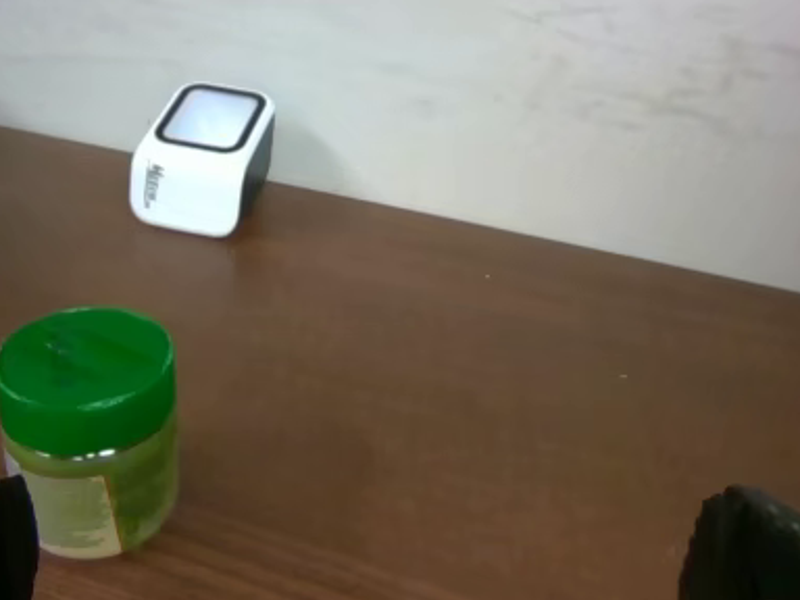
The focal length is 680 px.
| the green-lidded jar span across | 61mm |
| the green-lidded jar depth (from camera) | 255mm |
